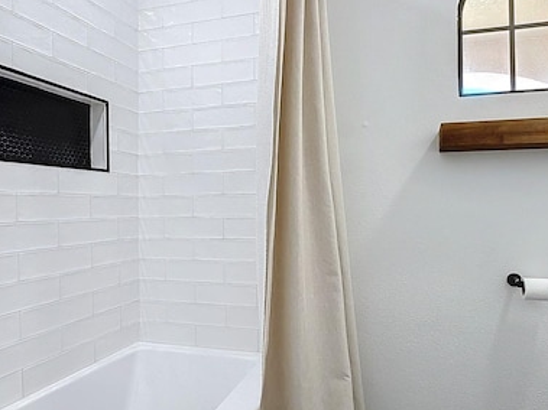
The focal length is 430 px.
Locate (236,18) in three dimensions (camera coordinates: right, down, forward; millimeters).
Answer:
(-154, -813, 1902)

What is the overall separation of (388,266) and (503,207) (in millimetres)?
503

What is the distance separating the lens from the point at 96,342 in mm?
1830

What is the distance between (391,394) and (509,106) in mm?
1244

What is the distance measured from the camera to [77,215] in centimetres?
174

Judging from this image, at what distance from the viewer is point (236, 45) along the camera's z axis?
6.25ft

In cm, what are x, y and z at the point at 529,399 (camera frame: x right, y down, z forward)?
(98, 74, 156)

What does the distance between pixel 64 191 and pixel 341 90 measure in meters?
1.15

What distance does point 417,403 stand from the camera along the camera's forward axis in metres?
1.70

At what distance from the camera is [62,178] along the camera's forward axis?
5.49 feet

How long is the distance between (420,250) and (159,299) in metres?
1.20

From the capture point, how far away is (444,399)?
1.66 m

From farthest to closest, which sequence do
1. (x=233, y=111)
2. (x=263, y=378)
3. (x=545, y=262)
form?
1. (x=233, y=111)
2. (x=545, y=262)
3. (x=263, y=378)

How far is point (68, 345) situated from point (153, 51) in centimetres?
131

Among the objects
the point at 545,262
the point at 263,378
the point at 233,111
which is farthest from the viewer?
the point at 233,111

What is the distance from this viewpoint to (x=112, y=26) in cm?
192

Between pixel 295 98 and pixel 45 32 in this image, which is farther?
pixel 45 32

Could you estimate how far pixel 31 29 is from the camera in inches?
61.1

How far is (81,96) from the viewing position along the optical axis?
178cm

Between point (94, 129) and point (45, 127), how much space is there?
0.77 ft

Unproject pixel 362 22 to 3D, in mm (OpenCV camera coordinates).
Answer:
(372, -758, 1765)

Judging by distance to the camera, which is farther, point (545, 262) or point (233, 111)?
point (233, 111)

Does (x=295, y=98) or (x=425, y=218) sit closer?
(x=295, y=98)
